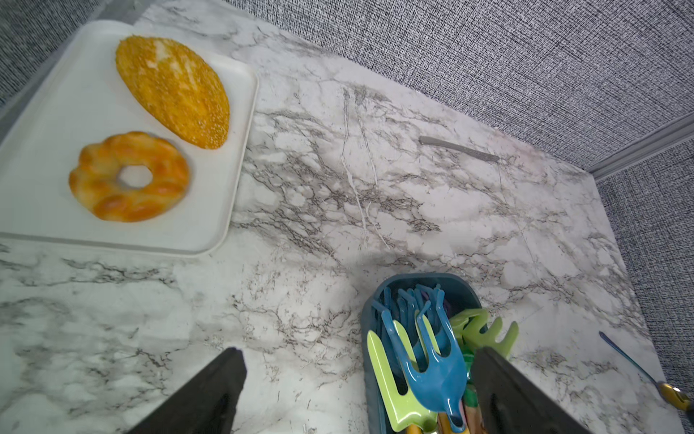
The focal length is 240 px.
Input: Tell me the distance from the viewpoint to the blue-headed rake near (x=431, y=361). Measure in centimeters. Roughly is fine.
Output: 23
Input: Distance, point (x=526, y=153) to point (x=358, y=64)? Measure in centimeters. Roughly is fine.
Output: 46
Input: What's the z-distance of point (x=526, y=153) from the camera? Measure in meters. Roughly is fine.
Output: 0.62
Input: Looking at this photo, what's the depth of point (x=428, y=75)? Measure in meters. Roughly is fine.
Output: 0.54
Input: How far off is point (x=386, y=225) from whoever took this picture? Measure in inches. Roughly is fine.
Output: 15
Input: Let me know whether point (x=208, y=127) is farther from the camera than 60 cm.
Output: no
